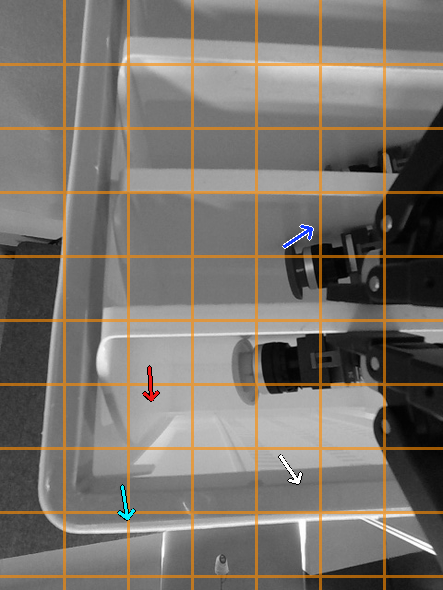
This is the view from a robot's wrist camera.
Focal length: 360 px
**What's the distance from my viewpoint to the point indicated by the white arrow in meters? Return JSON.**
{"estimate_m": 0.132}

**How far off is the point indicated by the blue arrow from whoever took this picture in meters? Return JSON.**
{"estimate_m": 0.220}

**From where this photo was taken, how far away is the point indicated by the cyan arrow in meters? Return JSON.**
{"estimate_m": 0.121}

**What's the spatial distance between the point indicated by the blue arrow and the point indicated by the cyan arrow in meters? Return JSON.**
{"estimate_m": 0.175}

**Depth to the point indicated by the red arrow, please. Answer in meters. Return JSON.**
{"estimate_m": 0.251}

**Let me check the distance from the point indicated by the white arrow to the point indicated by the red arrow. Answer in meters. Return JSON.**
{"estimate_m": 0.143}

